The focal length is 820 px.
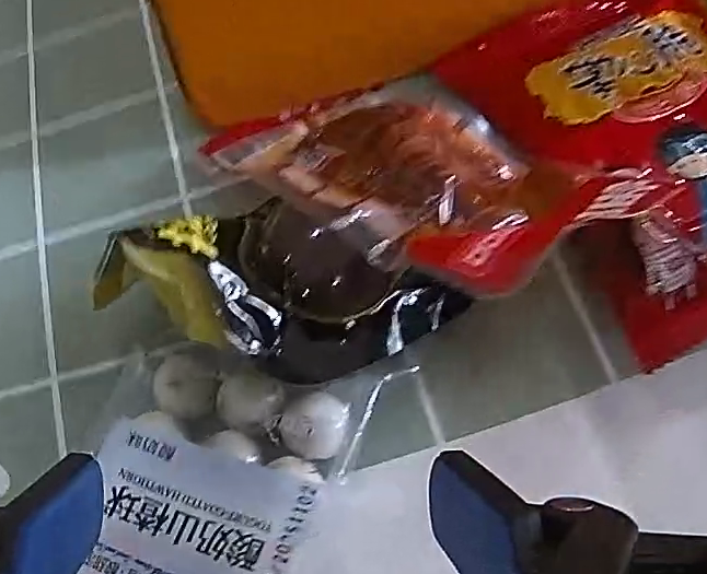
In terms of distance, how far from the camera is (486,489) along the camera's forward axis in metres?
0.119

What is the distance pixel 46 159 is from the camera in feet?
0.834

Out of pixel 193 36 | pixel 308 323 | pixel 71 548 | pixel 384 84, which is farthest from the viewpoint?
pixel 384 84

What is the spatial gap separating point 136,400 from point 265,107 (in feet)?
0.325

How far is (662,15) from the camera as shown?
22.9cm

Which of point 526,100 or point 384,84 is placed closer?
point 526,100

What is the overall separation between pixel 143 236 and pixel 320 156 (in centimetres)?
6.3

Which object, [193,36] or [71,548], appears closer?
[71,548]

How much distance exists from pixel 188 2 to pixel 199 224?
2.70 inches

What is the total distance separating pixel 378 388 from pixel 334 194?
0.162 ft

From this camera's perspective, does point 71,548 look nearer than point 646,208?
Yes

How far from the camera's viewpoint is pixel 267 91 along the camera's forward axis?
0.242 m

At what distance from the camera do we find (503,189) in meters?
0.192

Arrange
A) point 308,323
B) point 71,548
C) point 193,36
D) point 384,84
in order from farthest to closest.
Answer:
point 384,84, point 193,36, point 308,323, point 71,548

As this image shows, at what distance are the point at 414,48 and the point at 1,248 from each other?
0.143m

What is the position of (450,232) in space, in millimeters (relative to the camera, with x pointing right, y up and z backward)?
(21, 11, -172)

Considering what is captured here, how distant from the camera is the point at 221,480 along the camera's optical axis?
0.577 feet

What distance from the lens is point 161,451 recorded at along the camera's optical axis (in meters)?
0.180

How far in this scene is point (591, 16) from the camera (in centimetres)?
23.7

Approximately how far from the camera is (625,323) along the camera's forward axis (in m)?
0.189

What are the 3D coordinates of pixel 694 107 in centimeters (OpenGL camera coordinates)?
(9.4, 4.8, -20.5)

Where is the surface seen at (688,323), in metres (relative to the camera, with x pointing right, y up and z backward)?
(0.081, -0.009, -0.184)

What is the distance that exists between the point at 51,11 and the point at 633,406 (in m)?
0.256
